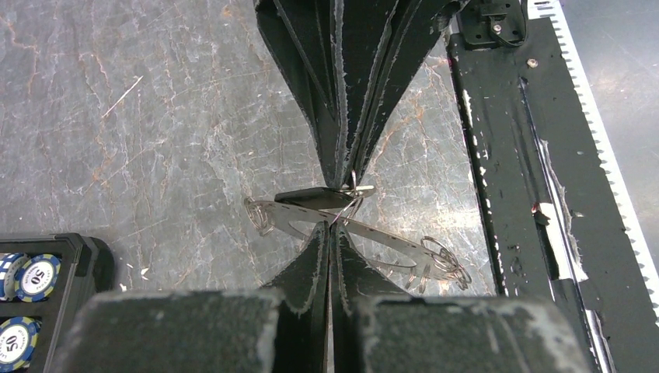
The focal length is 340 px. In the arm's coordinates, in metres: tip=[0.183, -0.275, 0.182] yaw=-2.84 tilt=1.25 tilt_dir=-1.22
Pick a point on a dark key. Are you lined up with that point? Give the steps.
Dark key: pixel (311, 198)
Where the gripper would land if lowered vertically: (358, 273)
Gap right in the image ≈ -0.011 m
Gap up in the image ≈ 0.018 m
Image right, in the arm's axes = (cos(yaw), sin(yaw)) = (cos(-2.84), sin(-2.84)) = (-0.955, -0.297)
Image up, in the arm's axes = (-sin(yaw), cos(yaw)) = (0.297, -0.955)
Move = gap right × image right + gap up × image up = -0.011 × (-0.955, -0.297) + 0.018 × (0.297, -0.955) = (0.016, -0.014) m
New position = tip + move = (0.183, -0.275) + (0.016, -0.014) = (0.199, -0.289) m
Distance to move = √(0.016² + (-0.014)²) = 0.021 m
Lined up (within 0.02 m)? 0.021 ≥ 0.02, so no
